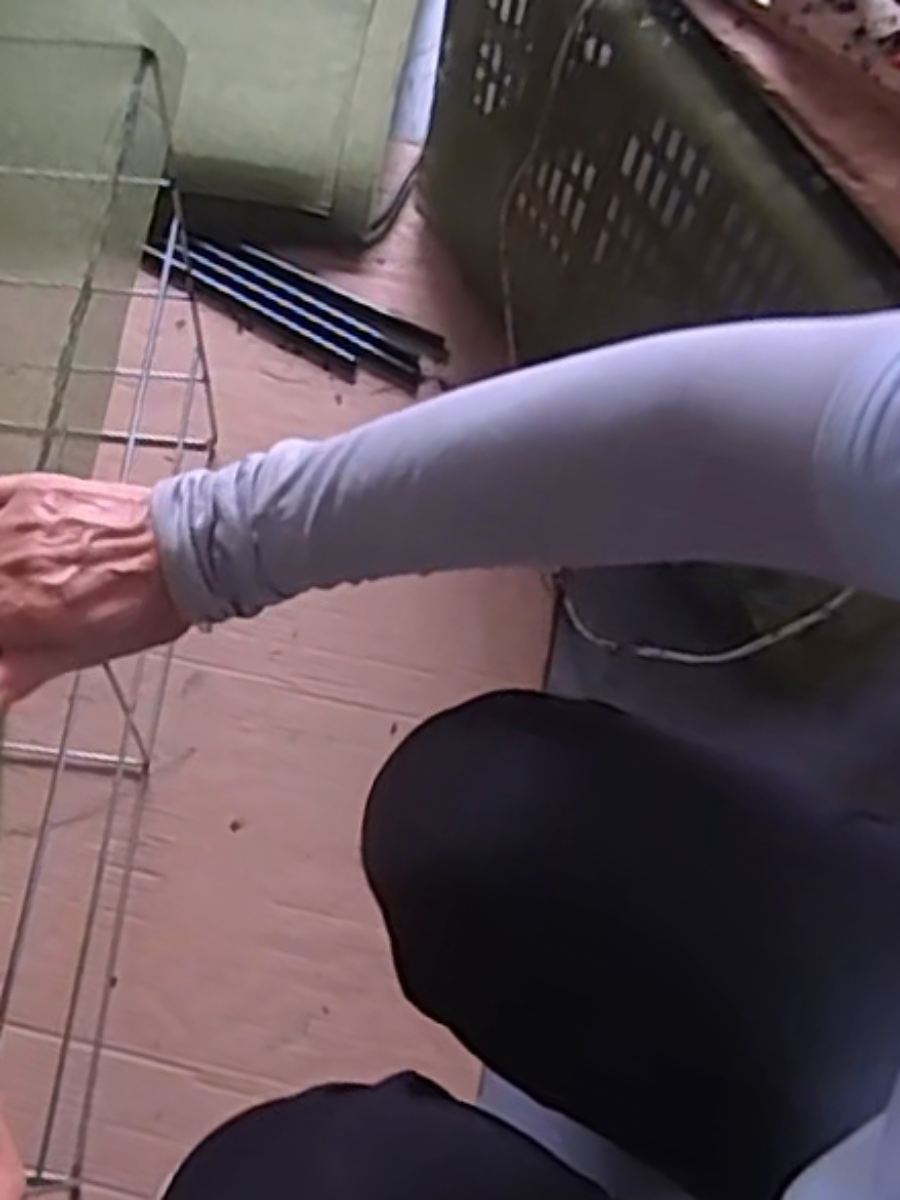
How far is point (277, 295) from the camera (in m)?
1.01
